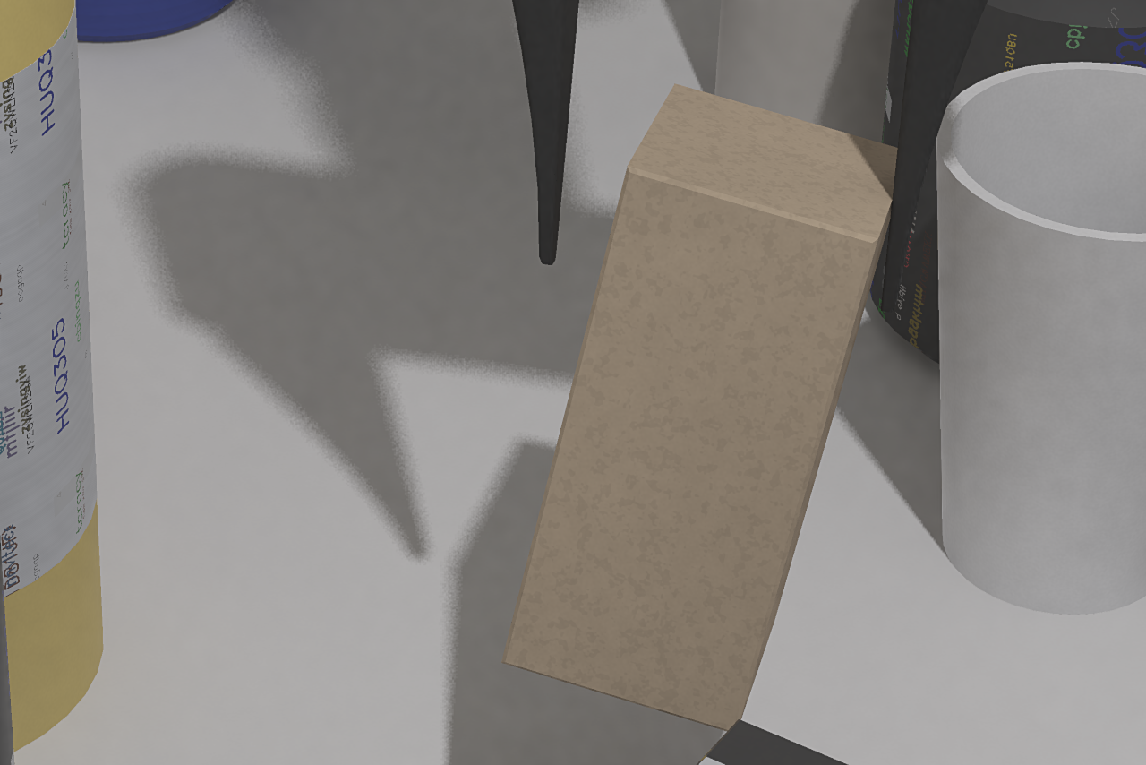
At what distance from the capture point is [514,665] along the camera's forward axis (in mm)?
703

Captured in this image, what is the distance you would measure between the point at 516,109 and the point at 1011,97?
214 mm

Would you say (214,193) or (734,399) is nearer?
(734,399)

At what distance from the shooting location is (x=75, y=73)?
0.703 metres

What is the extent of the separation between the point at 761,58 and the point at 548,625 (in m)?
0.283

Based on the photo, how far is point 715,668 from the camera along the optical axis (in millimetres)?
695

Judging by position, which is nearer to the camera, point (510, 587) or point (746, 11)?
point (510, 587)

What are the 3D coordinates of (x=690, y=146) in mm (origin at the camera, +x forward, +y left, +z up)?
(679, -22, 43)

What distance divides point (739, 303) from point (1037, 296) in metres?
0.110

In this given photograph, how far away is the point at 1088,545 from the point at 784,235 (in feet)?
0.540

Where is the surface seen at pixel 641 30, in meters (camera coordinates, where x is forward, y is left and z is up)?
(1.017, -0.019, 0.097)

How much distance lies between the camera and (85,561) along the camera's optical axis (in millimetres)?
757

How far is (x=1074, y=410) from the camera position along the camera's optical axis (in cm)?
77.0

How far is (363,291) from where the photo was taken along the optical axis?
90.4cm

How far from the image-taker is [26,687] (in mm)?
751

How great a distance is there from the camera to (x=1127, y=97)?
80.0cm

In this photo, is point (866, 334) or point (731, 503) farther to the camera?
point (866, 334)
